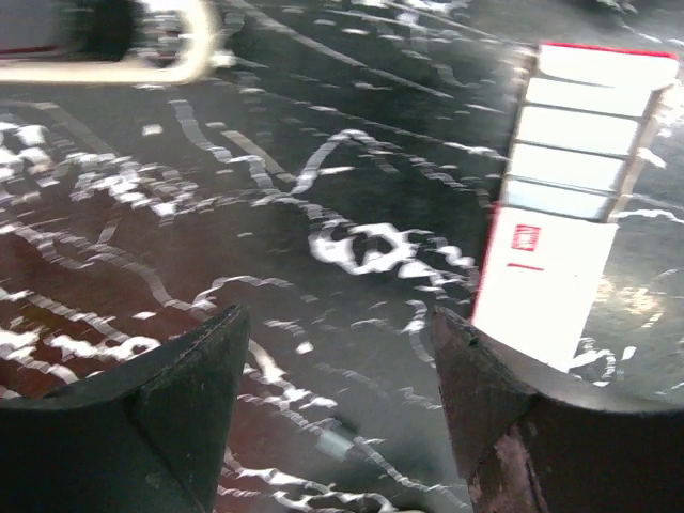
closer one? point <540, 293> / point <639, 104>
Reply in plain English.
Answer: That would be point <639, 104>.
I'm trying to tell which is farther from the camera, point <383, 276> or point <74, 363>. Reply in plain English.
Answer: Looks like point <74, 363>.
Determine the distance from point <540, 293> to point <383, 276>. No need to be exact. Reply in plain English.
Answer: Around 64 millimetres, point to point.
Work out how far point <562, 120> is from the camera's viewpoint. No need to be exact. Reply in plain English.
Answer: The depth is 141 millimetres.
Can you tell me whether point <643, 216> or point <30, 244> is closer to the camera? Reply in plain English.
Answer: Going with point <643, 216>.
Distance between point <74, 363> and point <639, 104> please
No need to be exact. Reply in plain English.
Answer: Around 322 millimetres.
